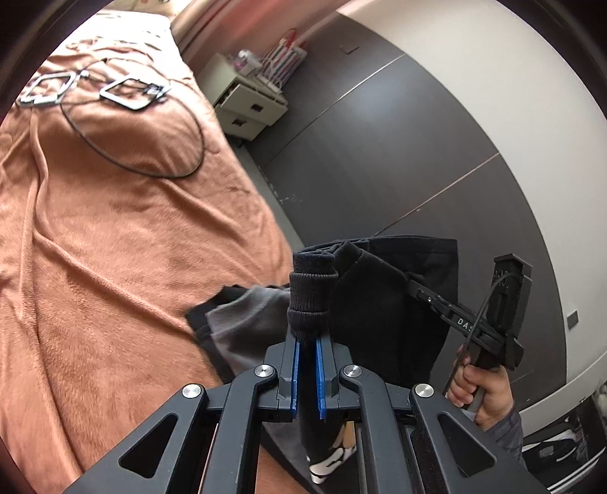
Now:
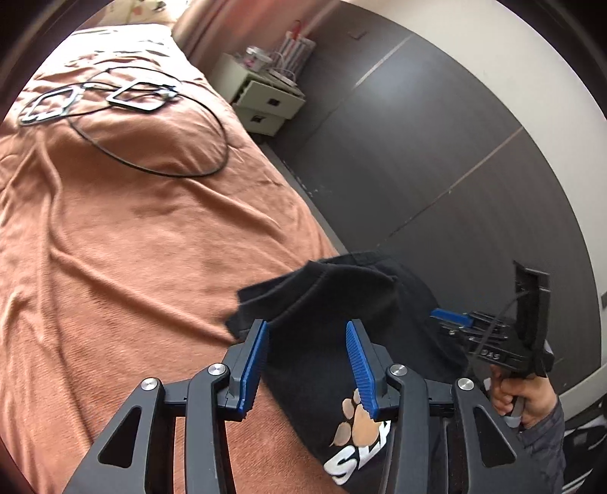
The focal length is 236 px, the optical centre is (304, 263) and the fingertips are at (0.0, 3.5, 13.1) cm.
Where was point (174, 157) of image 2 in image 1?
[153, 157]
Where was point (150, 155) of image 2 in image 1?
[131, 153]
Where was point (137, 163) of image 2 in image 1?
[119, 160]
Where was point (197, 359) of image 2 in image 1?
[158, 347]
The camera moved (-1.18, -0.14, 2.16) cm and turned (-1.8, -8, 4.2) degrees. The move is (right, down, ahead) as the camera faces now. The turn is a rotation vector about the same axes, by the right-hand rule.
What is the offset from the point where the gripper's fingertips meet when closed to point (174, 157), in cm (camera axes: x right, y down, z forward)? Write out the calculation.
Same point in image 1: (153, 157)
Lens distortion: too large to triangulate
Depth by eye ≈ 22.7 cm
Right of the camera ≈ -15.4 cm
Down from the camera ≈ -12.6 cm
Offset = (right, down, depth) - fingertips = (-15.4, -12.6, 22.7) - (0.0, 3.5, 13.1) = (-15.4, -16.1, 9.6) cm
Would closing now pinch that exact spot? no
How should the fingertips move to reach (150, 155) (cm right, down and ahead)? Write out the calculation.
Same point in image 1: (131, 153)
Lens distortion: too large to triangulate
Depth by eye ≈ 20.6 cm
Right of the camera ≈ -17.6 cm
Down from the camera ≈ -12.5 cm
Offset = (right, down, depth) - fingertips = (-17.6, -12.5, 20.6) - (0.0, 3.5, 13.1) = (-17.6, -16.0, 7.5) cm
Would closing now pinch that exact spot? no
